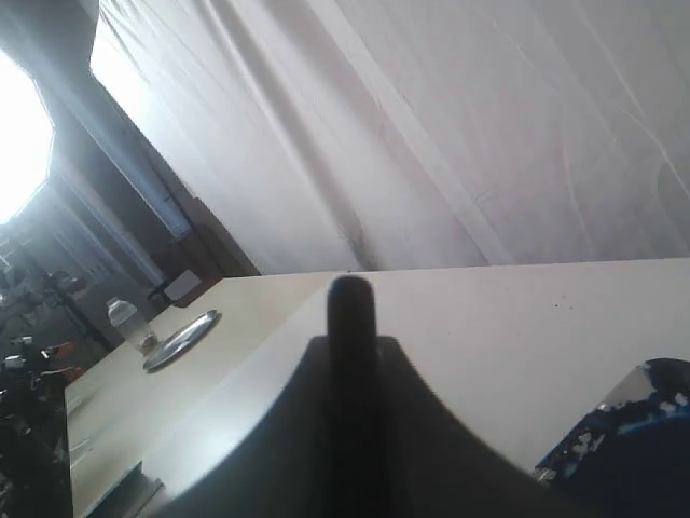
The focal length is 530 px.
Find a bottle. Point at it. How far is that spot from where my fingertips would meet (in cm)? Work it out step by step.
Where the fingertips would meet: at (350, 384), depth: about 12.0 cm
Bottle: at (125, 317), depth: about 171.3 cm
Ahead = object depth - fingertip depth = 171.3 - 12.0 = 159.3 cm
Right of the fingertips: about -70.2 cm
Down from the fingertips: about 23.1 cm
Distance = sqrt(ahead^2 + right^2 + down^2) = sqrt(159.3^2 + (-70.2)^2 + 23.1^2) = 175.6 cm
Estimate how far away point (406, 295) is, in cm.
90.5
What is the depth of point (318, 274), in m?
1.374
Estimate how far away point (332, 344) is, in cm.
10.9
